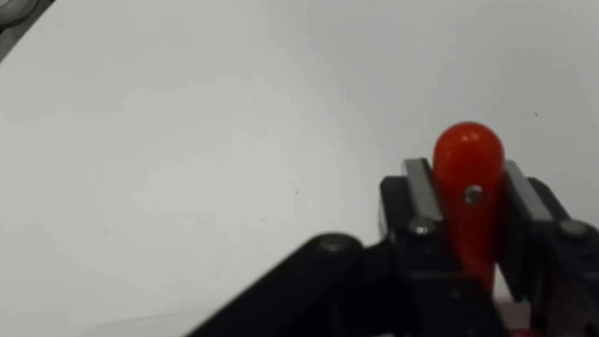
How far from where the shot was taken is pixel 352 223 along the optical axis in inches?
11.59

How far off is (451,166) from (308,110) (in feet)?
0.55

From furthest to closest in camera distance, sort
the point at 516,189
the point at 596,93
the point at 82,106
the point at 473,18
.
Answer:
the point at 82,106, the point at 473,18, the point at 596,93, the point at 516,189

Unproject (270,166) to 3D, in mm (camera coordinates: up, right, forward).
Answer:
(2, -15, 314)

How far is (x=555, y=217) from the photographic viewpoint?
0.14 metres

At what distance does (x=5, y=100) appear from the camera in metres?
0.37

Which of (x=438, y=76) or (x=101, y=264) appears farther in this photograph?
(x=101, y=264)

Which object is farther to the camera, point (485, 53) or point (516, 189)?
point (485, 53)

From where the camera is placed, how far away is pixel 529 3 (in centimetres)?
29.4

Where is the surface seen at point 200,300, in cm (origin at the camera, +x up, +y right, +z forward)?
(-6.5, -4.8, 30.7)

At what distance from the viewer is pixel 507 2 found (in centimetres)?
29.7

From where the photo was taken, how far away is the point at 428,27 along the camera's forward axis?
30.6cm

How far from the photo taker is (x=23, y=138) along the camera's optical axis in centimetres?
36.1

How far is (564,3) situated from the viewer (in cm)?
28.9

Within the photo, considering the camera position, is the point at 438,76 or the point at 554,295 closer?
the point at 554,295

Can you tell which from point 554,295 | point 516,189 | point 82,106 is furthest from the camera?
point 82,106

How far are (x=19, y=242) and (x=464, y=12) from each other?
269mm

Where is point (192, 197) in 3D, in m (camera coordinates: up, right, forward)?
(-0.015, -0.055, 0.322)

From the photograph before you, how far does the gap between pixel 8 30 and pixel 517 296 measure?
129.8 cm

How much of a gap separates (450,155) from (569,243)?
1.57 inches

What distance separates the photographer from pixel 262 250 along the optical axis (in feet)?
1.00

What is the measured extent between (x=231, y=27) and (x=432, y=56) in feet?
0.38

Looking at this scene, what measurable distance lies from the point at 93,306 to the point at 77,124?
0.335ft
